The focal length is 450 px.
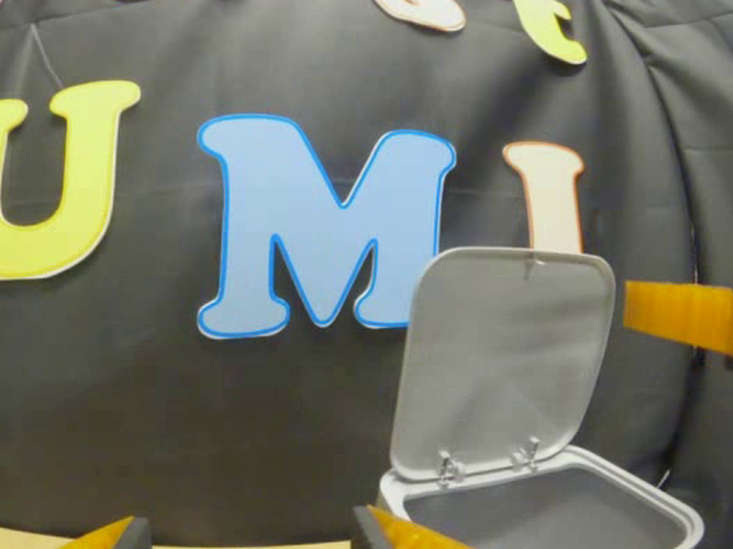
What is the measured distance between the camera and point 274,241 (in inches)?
22.40

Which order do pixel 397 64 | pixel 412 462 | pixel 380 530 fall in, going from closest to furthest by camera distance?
1. pixel 380 530
2. pixel 412 462
3. pixel 397 64

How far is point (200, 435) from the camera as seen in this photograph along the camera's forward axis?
21.14 inches

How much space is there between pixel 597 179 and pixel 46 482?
1.106 metres

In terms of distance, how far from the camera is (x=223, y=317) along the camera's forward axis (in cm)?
54.3

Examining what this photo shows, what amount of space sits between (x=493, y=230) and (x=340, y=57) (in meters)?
0.373

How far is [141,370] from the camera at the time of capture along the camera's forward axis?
513 mm

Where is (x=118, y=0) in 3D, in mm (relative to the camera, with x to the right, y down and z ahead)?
(-336, -516, 499)

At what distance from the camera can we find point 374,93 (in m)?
0.626

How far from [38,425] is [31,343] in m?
0.138

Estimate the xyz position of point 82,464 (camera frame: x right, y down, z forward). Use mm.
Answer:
(-387, 305, 476)

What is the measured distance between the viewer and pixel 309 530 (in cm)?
58.8

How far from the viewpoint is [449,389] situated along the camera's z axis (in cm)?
34.8

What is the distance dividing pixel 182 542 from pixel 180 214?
56.3 centimetres

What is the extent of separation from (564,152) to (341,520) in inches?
31.38

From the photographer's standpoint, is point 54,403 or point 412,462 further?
point 54,403

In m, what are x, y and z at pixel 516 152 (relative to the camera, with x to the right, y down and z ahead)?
(0.259, -0.230, 0.690)

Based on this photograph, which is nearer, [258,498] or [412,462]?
[412,462]

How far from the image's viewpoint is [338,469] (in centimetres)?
60.2

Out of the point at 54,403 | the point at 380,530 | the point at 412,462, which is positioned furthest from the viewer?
the point at 54,403

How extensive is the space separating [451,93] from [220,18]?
0.377m

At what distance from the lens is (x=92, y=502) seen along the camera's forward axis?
477mm

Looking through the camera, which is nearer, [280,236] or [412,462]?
[412,462]
